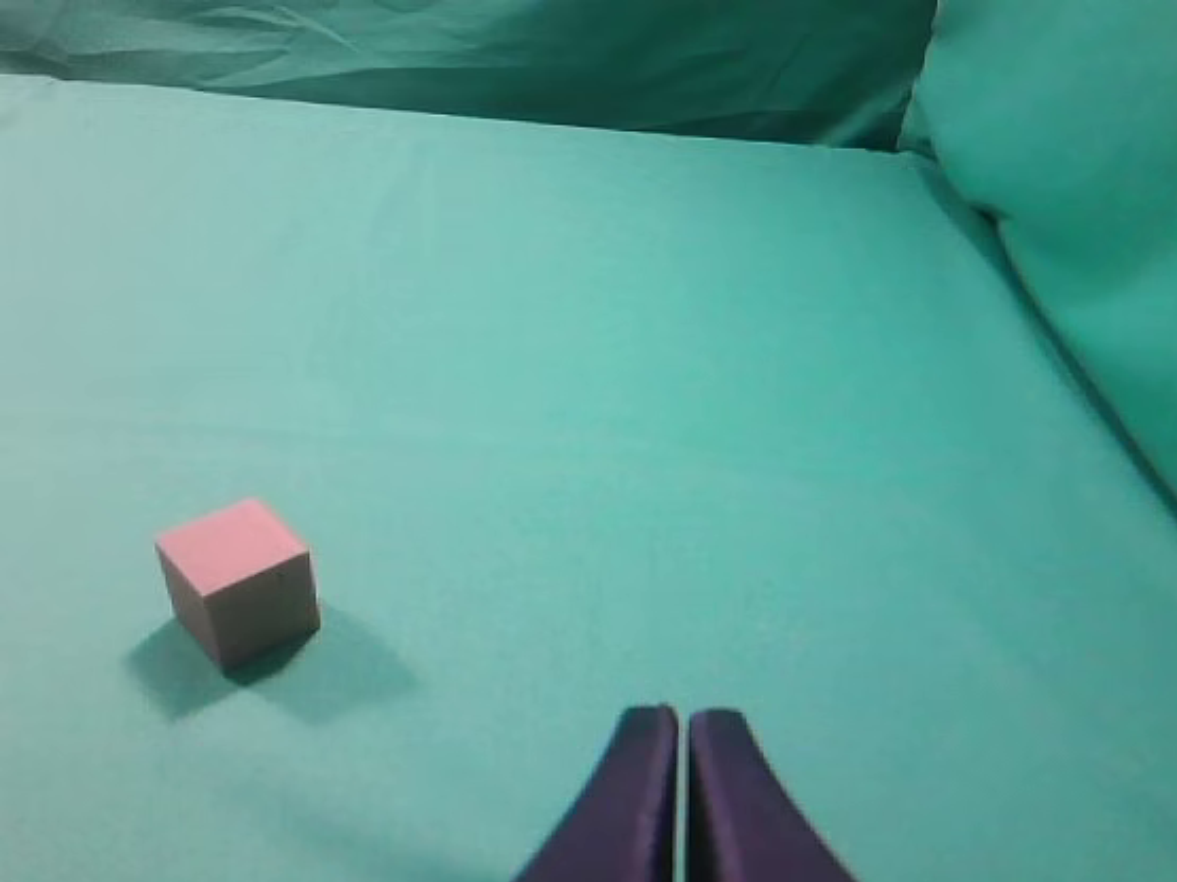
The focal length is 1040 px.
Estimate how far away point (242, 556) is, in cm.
27.4
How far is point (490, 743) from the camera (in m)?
0.272
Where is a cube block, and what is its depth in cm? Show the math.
Pixel: (238, 571)
Edges: (214, 514), (269, 647)
Size in the image = √((269 - 214)² + (647 - 514)²) = 144 px
Real size ≈ 3.9 cm
Distance from the camera = focal length · real size / size in the image = 1040 · 3.9 / 144 = 28.2 cm
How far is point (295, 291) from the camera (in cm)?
43.6
